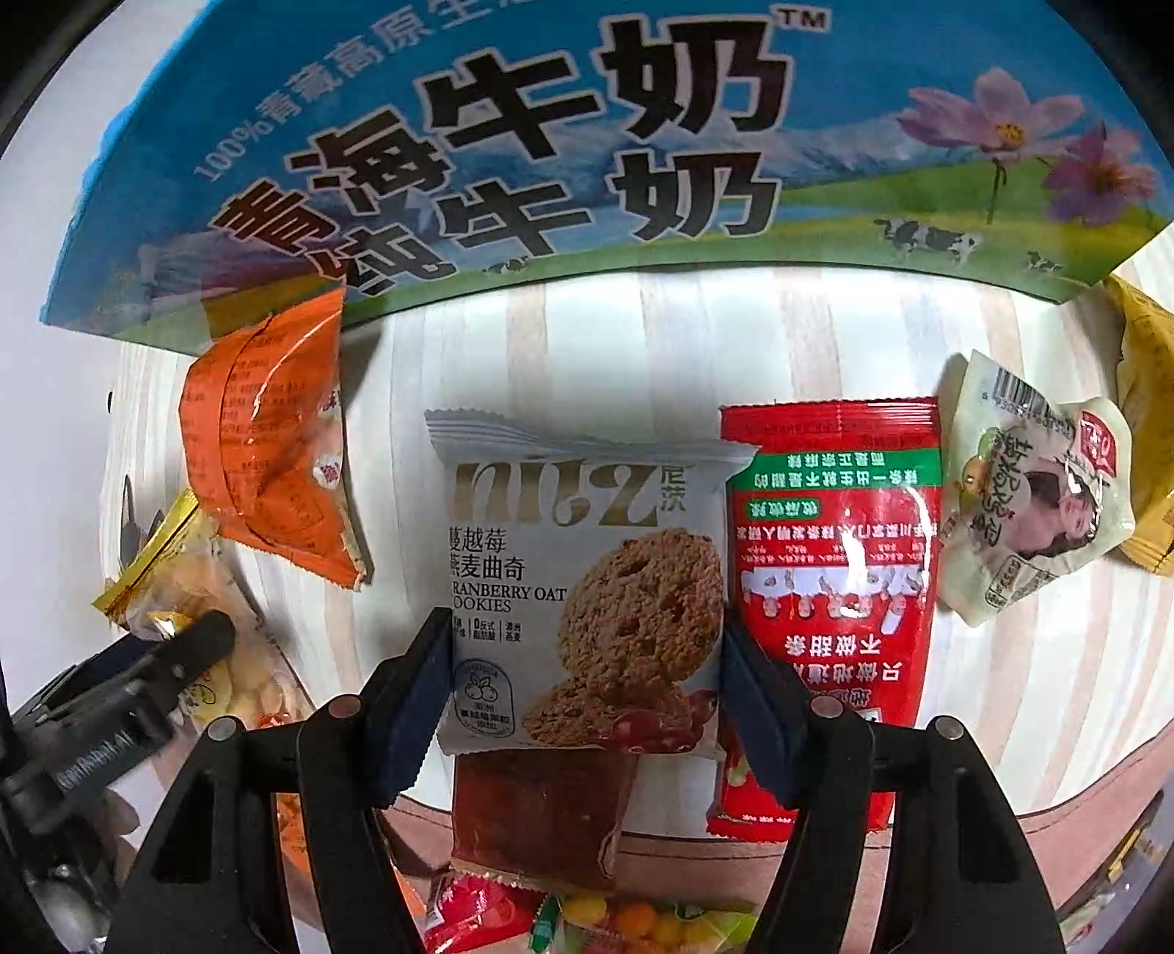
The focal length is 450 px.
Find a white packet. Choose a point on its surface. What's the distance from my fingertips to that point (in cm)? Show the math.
Where the fingertips would meet: pixel (584, 623), depth ≈ 12.9 cm
White packet: pixel (585, 548), depth ≈ 9.6 cm
Ahead = object depth - fingertip depth = 9.6 - 12.9 = -3.3 cm
Right of the fingertips ≈ 0.0 cm
Down from the fingertips ≈ -2.6 cm
Straight-line distance = √(ahead² + right² + down²) = √((-3.3)² + 0.0² + (-2.6)²) = 4.2 cm
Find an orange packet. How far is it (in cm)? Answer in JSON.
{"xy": [258, 405], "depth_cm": 9.9}
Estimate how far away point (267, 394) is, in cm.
9.9
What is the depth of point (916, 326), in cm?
8.7
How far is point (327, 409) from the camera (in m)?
0.12
